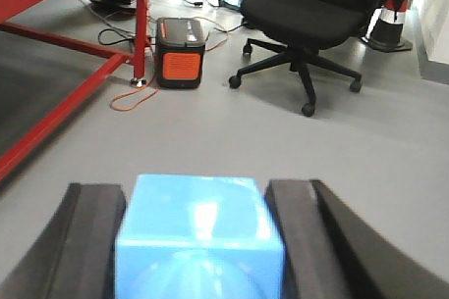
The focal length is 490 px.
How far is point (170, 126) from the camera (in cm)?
200.1
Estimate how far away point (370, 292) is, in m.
0.07
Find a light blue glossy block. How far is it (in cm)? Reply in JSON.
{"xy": [199, 249], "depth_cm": 8.5}
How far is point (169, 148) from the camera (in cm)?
188.6
